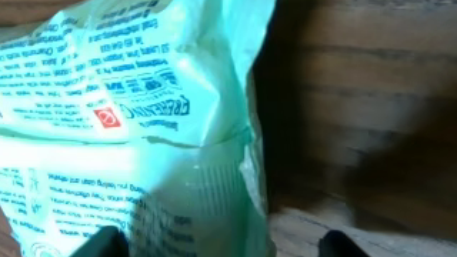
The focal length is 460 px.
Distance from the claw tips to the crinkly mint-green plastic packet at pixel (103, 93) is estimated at 0.041 m.
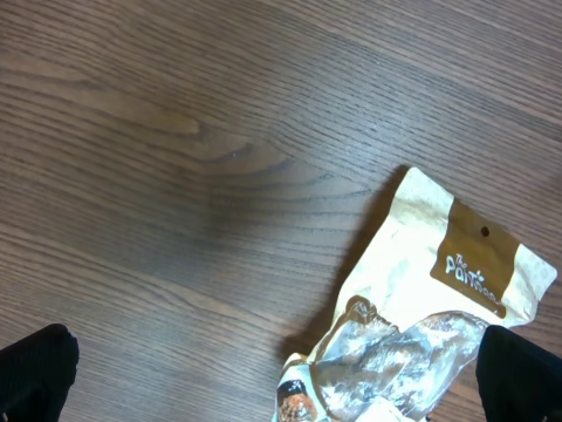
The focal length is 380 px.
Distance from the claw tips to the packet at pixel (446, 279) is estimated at 0.211 m.
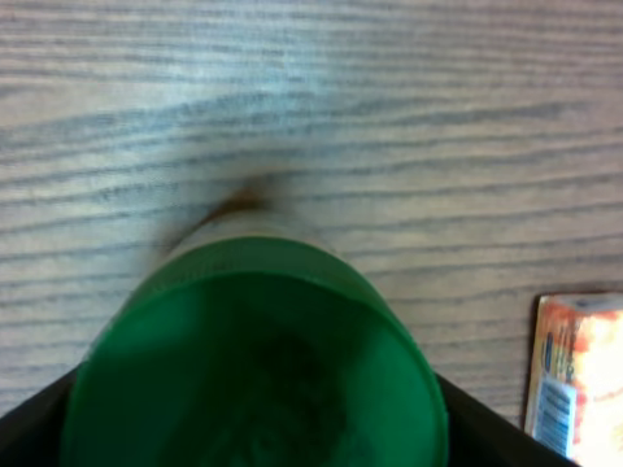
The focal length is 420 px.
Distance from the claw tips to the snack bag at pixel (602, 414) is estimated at 0.129 m.
